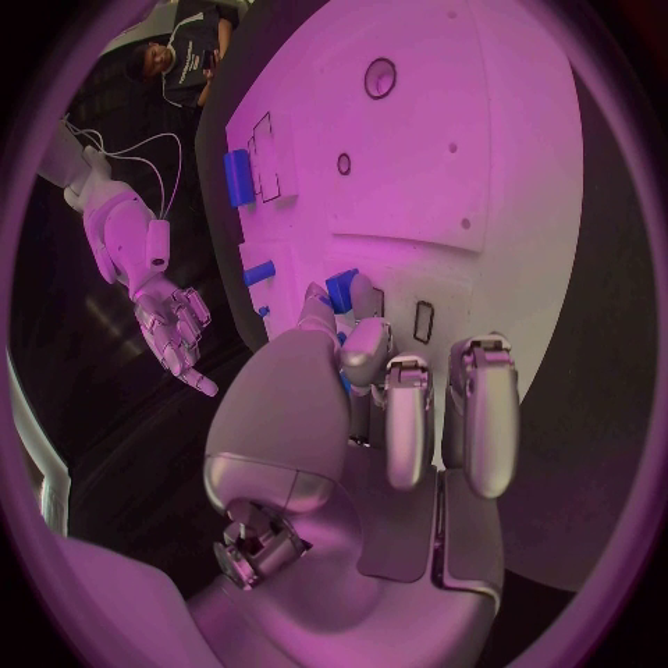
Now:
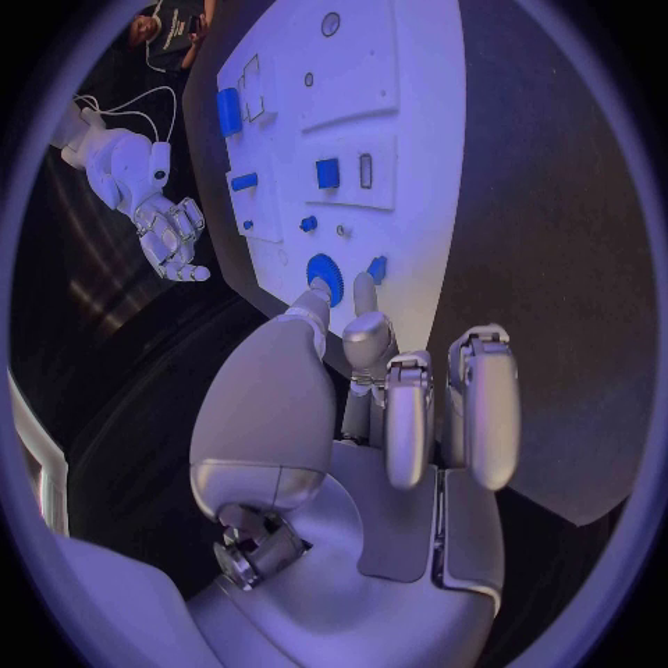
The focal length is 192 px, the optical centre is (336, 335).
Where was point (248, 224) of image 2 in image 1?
[264, 311]
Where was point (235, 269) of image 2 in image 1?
[250, 334]
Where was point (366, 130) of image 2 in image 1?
[428, 262]
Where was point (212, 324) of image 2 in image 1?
[225, 371]
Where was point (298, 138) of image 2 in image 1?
[327, 238]
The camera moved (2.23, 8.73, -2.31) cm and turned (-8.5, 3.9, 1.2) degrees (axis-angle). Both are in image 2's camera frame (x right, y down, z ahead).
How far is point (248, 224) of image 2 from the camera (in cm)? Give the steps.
Same point in image 1: (264, 311)
Lens distortion: too large to triangulate
Estimated depth ≈ 29.0 cm
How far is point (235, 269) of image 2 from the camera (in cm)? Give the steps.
Same point in image 1: (250, 334)
Lens distortion: too large to triangulate
Estimated depth ≈ 52.0 cm
